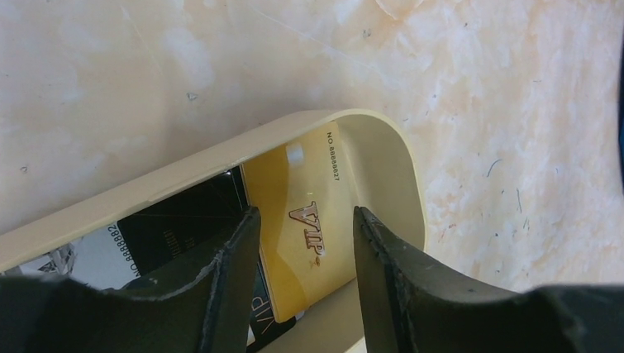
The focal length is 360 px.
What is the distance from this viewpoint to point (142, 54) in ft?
0.439

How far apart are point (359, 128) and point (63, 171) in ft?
0.396

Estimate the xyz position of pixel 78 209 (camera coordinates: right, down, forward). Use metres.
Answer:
(-0.075, 0.011, 0.113)

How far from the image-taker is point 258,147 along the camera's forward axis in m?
0.121

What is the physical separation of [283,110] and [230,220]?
5.8cm

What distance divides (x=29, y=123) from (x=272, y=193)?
0.091 metres

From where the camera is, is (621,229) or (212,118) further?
(621,229)

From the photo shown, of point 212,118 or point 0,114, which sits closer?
point 0,114

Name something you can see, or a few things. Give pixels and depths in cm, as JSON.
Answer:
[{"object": "yellow-orange VIP card", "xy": [309, 219], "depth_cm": 16.9}, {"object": "black card", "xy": [184, 228], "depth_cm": 14.1}]

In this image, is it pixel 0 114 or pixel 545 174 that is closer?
pixel 0 114

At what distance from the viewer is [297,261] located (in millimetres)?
168

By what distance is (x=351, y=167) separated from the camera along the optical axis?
0.607ft

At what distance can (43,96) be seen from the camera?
4.69 inches

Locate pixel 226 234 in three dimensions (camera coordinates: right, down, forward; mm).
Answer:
(-27, 18, 110)

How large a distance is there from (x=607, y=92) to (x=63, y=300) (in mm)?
481

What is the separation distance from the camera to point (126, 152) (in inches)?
5.34

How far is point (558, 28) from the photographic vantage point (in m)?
0.297

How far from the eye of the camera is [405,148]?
6.20 inches
